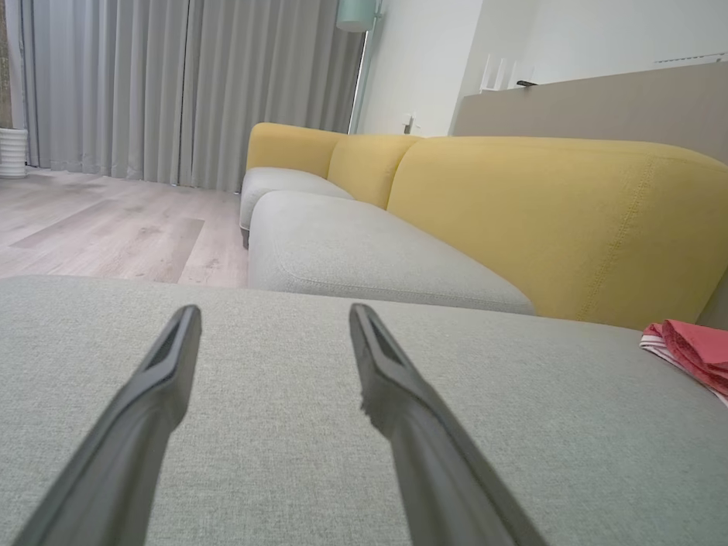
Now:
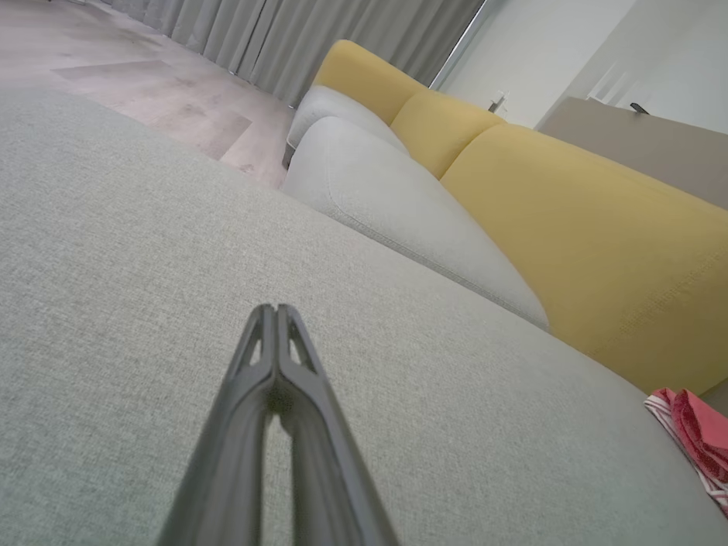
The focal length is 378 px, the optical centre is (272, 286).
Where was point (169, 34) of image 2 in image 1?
[108, 174]
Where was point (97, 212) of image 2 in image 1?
[51, 384]
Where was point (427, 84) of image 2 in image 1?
[345, 131]
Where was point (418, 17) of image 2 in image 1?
[314, 81]
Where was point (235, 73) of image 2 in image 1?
[177, 183]
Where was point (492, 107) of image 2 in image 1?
[406, 129]
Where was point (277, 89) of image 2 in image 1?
[219, 183]
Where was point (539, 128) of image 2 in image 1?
[452, 133]
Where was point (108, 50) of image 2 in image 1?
[57, 208]
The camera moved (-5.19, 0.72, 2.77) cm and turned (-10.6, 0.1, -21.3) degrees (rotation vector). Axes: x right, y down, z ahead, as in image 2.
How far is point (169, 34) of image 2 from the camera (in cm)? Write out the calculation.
Match in image 1: (108, 174)
Lens distortion: small
Without the rotation = (108, 174) rotated by (10.6, -0.1, 21.3) degrees = (162, 35)
Disparity in x = 162 - 169 = -7 px, too small to triangulate
Depth by eye: about 323.0 cm
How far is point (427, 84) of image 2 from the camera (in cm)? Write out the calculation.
Match in image 1: (345, 131)
Lens distortion: small
Without the rotation = (345, 131) rotated by (10.6, -0.1, 21.3) degrees = (421, 86)
Disparity in x = 421 - 427 = -6 px, too small to triangulate
Depth by eye: about 325.4 cm
